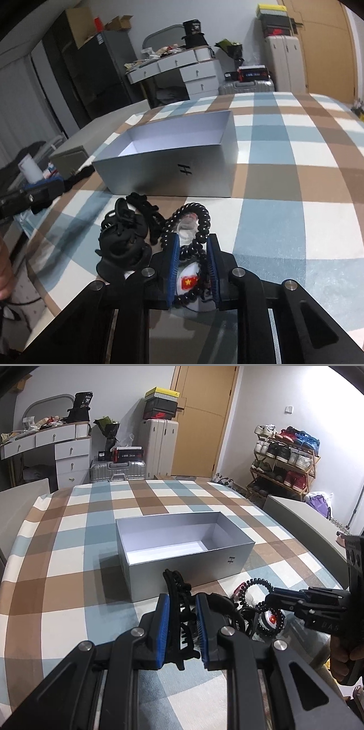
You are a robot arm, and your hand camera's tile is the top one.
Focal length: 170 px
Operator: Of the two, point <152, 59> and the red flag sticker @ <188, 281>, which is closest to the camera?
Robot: The red flag sticker @ <188, 281>.
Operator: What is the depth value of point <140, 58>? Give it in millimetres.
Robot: Roughly 1829 millimetres.
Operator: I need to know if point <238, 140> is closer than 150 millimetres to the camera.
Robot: No.
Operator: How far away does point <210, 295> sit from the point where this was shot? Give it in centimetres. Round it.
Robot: Roughly 11 centimetres.
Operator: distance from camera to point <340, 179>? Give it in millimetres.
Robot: Roughly 139 millimetres.
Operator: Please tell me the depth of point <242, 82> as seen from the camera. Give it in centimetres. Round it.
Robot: Roughly 116 centimetres.
